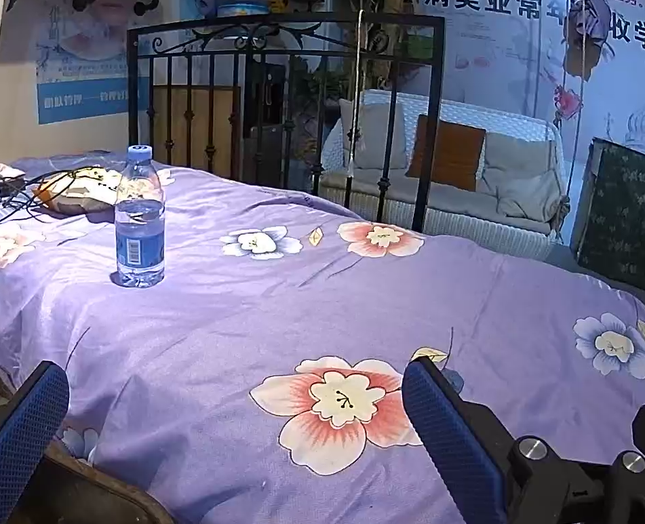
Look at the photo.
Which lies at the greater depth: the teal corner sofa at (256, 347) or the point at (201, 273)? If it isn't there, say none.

none

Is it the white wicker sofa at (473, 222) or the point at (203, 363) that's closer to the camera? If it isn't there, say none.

point at (203, 363)

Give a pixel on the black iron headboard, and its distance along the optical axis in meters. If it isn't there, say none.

(283, 89), 1.96 m

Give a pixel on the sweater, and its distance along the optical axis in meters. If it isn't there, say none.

none

